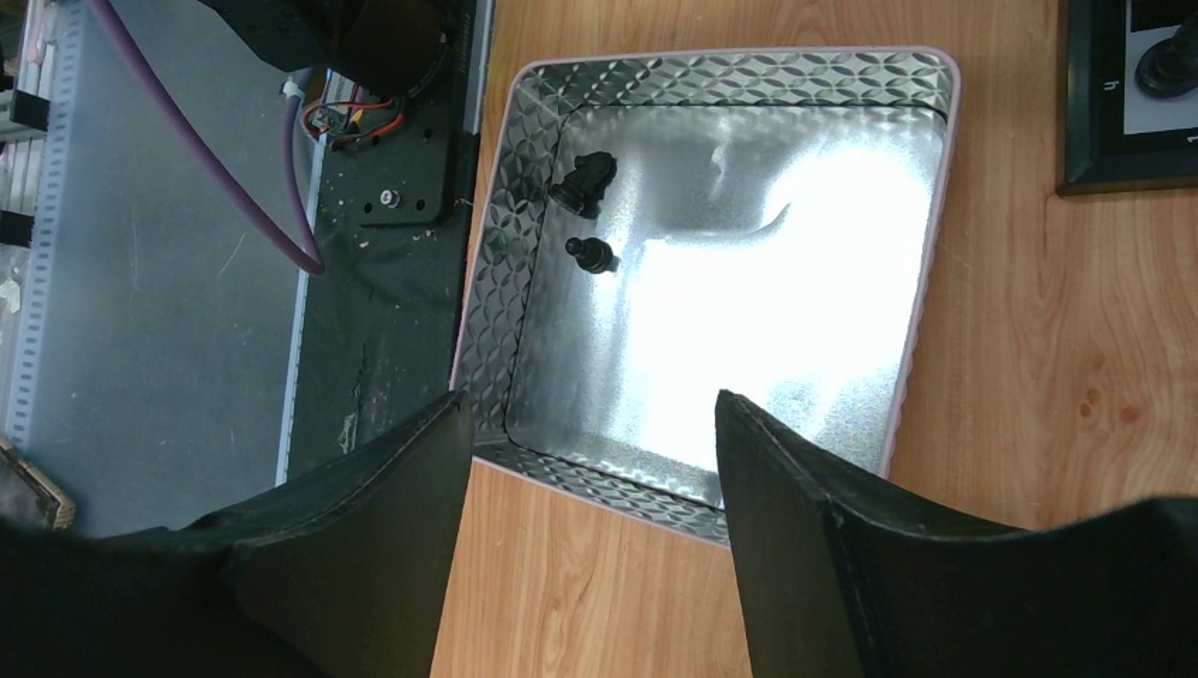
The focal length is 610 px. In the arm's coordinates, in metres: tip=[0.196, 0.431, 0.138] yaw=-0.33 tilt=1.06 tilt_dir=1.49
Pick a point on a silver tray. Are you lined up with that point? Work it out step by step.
Silver tray: pixel (780, 147)
Where the gripper would land if it went straight down: (701, 410)
Offset right in the image ≈ 0.038 m
Offset up in the image ≈ 0.108 m
Image right, in the arm's axes = (cos(yaw), sin(yaw)) = (cos(-0.33), sin(-0.33)) = (0.946, -0.324)
Image up, in the arm's axes = (-sin(yaw), cos(yaw)) = (0.324, 0.946)
Move = offset right · image right + offset up · image up = 0.038 · (0.946, -0.324) + 0.108 · (0.324, 0.946) = (0.071, 0.090) m
Goal = tip + move = (0.196, 0.431) + (0.071, 0.090) = (0.267, 0.521) m
Distance to move = √(0.071² + 0.090²) = 0.115 m
Lined up (within 0.02 m)? 0.115 ≥ 0.02, so no
